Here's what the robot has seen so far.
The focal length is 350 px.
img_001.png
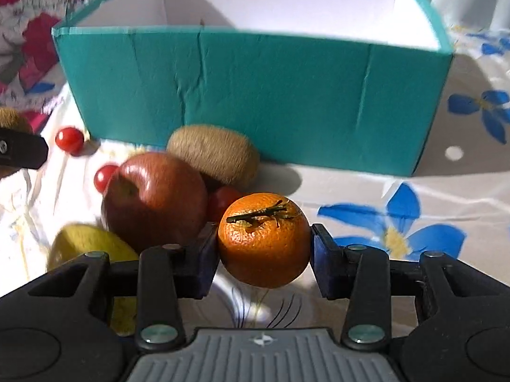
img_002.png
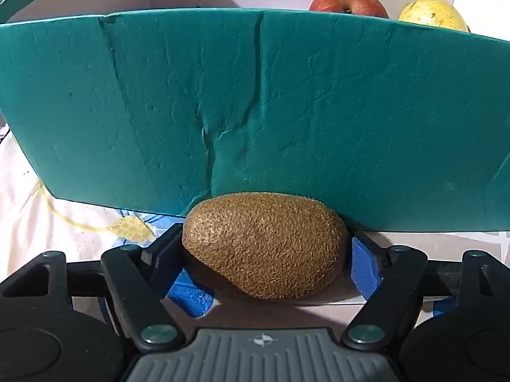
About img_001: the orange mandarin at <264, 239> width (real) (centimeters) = 3.2
